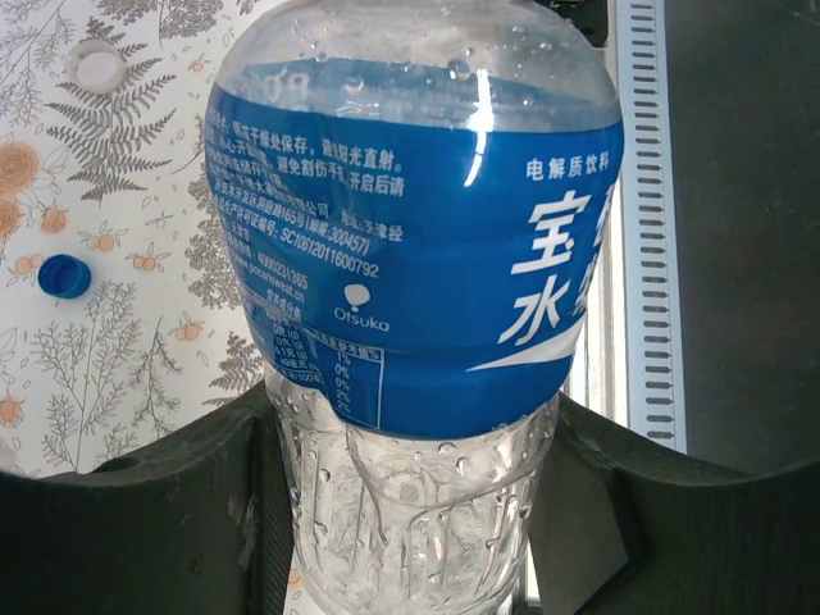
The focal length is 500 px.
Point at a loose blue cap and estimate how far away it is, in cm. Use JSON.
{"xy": [64, 276], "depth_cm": 35.5}
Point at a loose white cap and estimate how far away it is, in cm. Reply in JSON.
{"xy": [100, 63], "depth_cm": 39.4}
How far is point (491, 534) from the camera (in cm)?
9.5
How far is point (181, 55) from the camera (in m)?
0.40
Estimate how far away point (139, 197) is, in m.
0.37
